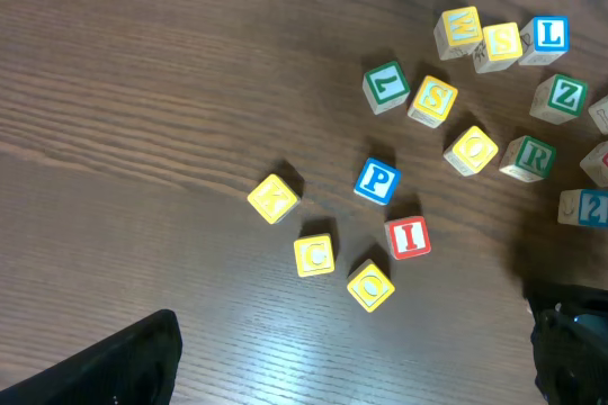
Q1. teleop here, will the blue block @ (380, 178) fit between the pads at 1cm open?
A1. no

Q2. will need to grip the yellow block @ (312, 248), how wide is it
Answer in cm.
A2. 2.9

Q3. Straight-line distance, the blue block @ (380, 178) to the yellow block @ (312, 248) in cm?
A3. 7.9

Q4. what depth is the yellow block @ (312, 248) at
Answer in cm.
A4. 29.6

